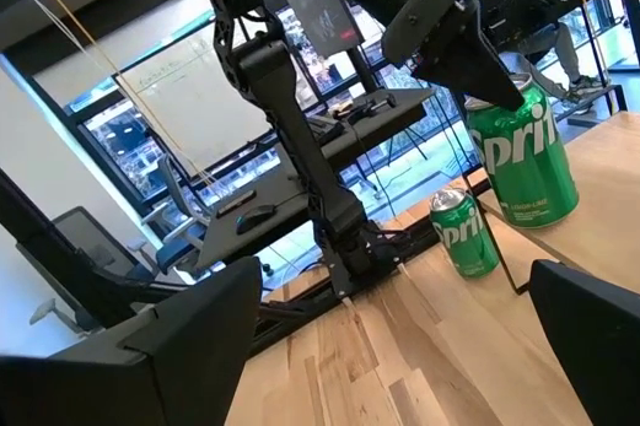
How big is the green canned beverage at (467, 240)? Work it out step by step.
Physical size ≈ 13.2 cm
Opposite edges: (442, 189), (484, 273)
Size in pixels = √((484 - 442)² + (273 - 189)²) = 94 px
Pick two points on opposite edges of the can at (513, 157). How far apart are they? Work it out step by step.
Physical size ≈ 6.0 cm
Opposite edges: (486, 168), (559, 139)
Size in pixels = √((559 - 486)² + (168 - 139)²) = 79 px
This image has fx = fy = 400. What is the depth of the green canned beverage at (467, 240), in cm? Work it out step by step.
Distance = focal length × physical size / size in pixels = 400 × 13.2 / 94 = 56.2 cm
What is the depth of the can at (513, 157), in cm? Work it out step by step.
Distance = focal length × physical size / size in pixels = 400 × 6.0 / 79 = 30.4 cm
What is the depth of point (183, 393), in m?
0.067
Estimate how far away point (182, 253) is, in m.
2.754
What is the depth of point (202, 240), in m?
2.675
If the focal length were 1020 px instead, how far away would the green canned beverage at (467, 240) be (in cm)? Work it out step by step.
Distance = focal length × physical size / size in pixels = 1020 × 13.2 / 94 = 143.2 cm
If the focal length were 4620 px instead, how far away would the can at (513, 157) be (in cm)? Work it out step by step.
Distance = focal length × physical size / size in pixels = 4620 × 6.0 / 79 = 350.9 cm
